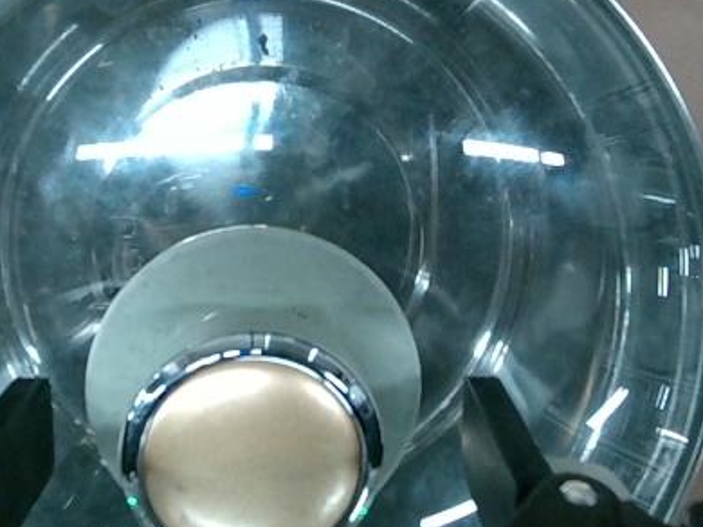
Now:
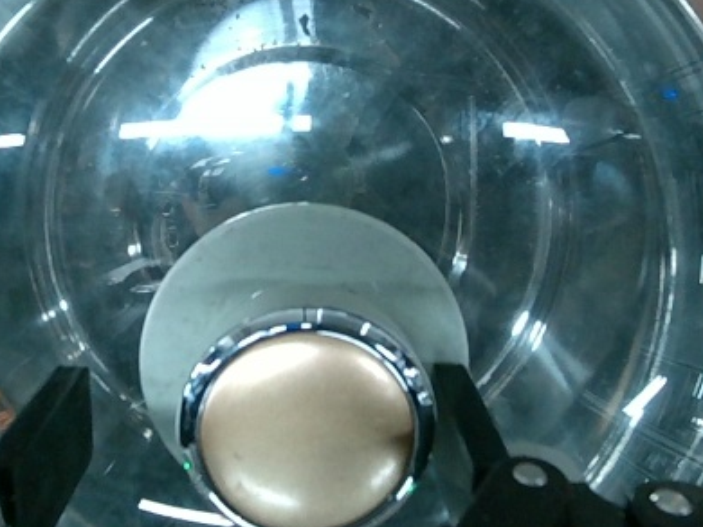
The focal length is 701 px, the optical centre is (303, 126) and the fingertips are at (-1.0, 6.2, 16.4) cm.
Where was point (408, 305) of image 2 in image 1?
[358, 329]
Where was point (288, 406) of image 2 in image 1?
[232, 435]
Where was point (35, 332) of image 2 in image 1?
out of view
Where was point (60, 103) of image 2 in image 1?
[15, 126]
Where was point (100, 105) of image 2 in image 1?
[55, 127]
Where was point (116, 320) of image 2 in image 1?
[72, 343]
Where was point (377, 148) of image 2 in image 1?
[338, 168]
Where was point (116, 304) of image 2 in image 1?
[73, 326]
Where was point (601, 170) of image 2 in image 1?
[556, 187]
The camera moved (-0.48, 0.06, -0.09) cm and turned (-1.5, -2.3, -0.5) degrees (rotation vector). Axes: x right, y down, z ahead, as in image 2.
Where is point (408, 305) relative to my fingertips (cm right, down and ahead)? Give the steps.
In image 1: (358, 329)
Lens distortion: small
Corrected for the turn = (358, 329) rotated by (1.5, 2.3, 0.5) degrees = (384, 311)
Shift in x = 384 - 408 = -24 px
Pixels from centre = 384 - 303 = 81 px
Depth = (focal length * move right - pixels from centre * move ahead) / shift = (701 * (-0.48) - 81 * (-0.09)) / (-24) = (-336.48 - (-7.29)) / (-24) = -329.19 / (-24) = 13.7 cm
Right of the camera = (x - centre x) * depth / focal length = (408 - 303) * 13.7 / 701 = 2.1 cm
Down from the camera = (y - centre y) * depth / focal length = (305 - 126) * 13.7 / 701 = 3.5 cm
Offset = (right, down, depth) - fingertips = (2.1, 3.5, 13.7) - (-1.0, 6.2, 16.4) = (3.1, -2.7, -2.7) cm
Between the fingers? no
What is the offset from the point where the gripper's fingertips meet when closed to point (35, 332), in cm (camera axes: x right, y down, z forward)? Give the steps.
In image 1: out of view, so can't triangulate
Depth ~ 18.9 cm
Right of the camera = (x - centre x) * depth / focal length = (35 - 303) * 18.9 / 701 = -7.2 cm
Down from the camera = (y - centre y) * depth / focal length = (332 - 126) * 18.9 / 701 = 5.6 cm
Offset = (right, down, depth) - fingertips = (-7.2, 5.6, 18.9) - (-1.0, 6.2, 16.4) = (-6.2, -0.6, 2.5) cm
Between the fingers? no
